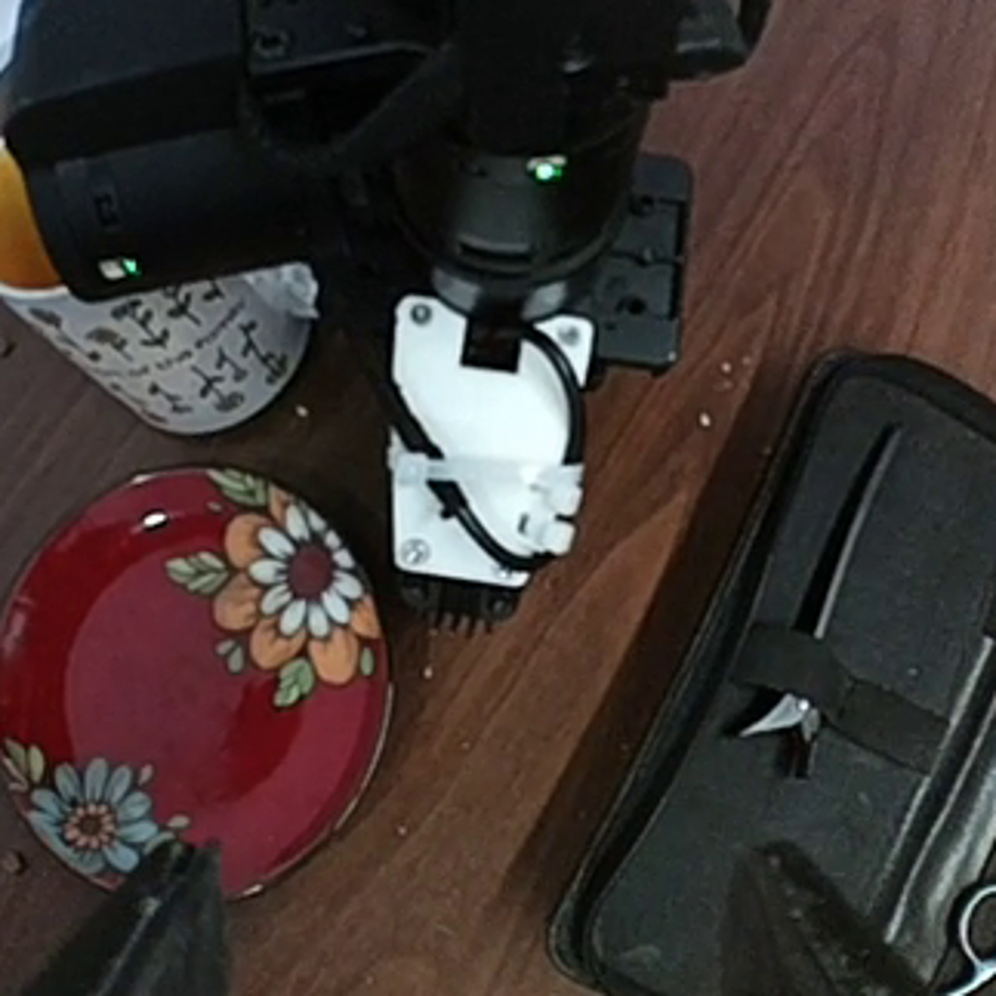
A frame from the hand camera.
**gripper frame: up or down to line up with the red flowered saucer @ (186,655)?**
down

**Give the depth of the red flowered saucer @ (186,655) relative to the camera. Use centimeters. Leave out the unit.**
35.4

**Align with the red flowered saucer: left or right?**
left

